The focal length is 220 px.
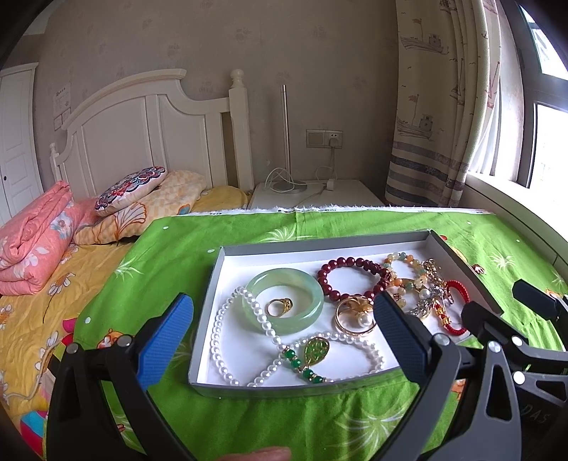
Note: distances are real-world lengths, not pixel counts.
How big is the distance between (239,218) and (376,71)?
0.98m

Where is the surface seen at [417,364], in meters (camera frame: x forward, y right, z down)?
(0.059, 0.050, 0.049)

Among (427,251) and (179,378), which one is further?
(427,251)

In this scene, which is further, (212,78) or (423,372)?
(212,78)

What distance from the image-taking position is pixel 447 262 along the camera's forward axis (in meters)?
0.23

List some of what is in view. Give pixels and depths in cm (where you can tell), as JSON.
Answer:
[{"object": "shallow grey tray", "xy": [312, 245], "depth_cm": 27.1}, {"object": "dark red bead bracelet", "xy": [353, 278]}, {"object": "green pendant", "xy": [316, 350], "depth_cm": 16.1}, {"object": "pink quilt", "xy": [32, 238]}, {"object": "white headboard", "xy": [149, 135], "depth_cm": 87.8}, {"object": "pearl necklace", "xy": [227, 340]}]

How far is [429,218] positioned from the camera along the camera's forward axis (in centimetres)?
36.3

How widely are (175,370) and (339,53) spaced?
116.1 cm

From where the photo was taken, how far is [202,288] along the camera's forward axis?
23.7cm

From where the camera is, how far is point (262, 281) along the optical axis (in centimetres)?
22.6

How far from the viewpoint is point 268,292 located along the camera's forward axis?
0.23m

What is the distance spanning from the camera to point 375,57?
28.13 inches

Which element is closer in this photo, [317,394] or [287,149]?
[317,394]

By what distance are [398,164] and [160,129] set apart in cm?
108.4

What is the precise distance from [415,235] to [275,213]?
23.9 centimetres

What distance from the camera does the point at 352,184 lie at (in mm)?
975

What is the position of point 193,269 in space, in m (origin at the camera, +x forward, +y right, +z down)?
(0.268, -0.117, 0.048)

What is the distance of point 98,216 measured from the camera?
71.3 centimetres
